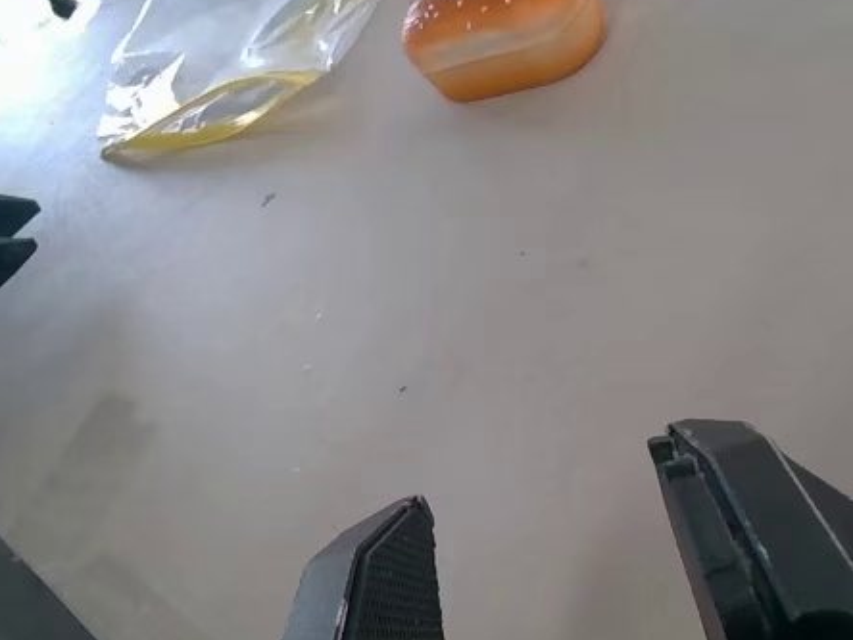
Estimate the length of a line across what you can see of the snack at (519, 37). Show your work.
True size ≈ 7.5 cm
Edges: (402, 37), (606, 37)
Apparent size = 606 - 402 = 204 px
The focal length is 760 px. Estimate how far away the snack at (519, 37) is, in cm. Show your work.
Depth = focal length × true size / apparent size = 760 × 7.5 / 204 = 27.9 cm
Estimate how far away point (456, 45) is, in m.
0.272
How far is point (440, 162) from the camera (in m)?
0.284
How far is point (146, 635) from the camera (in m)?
0.229
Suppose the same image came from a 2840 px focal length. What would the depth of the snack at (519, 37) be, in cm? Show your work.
Depth = focal length × true size / apparent size = 2840 × 7.5 / 204 = 104.4 cm
